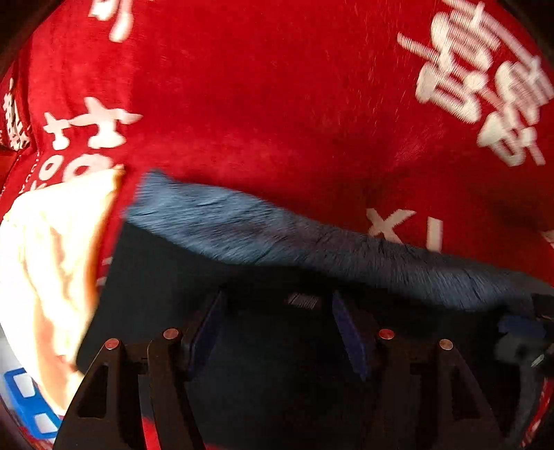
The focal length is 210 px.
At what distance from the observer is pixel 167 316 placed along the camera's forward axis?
11.5cm

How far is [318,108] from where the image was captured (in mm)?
148

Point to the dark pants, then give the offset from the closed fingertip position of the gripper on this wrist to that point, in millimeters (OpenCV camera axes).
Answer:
[166,277], offset (-73, -7, -5)

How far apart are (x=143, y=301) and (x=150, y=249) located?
0.121 ft

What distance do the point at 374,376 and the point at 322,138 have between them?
176 mm

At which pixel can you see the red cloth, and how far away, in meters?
(277, 104), 0.150 meters

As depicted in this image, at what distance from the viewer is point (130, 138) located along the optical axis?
0.20 meters

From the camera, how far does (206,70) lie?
0.417 ft

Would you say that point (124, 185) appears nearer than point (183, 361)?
No

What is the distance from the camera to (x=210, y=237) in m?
0.13

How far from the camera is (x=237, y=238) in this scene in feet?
0.44

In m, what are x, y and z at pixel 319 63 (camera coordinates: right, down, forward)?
(0.030, -0.125, 0.116)

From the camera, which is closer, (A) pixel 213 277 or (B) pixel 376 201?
(A) pixel 213 277

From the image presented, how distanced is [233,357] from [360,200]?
16.8 centimetres

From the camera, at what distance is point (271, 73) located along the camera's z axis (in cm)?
12.8

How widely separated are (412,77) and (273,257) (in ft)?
0.57

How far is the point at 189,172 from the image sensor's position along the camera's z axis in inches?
7.55

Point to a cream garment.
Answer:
(45, 260)

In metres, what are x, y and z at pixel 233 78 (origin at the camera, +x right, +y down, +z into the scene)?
(-0.035, -0.125, 0.133)

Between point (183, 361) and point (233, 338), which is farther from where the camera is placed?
point (233, 338)
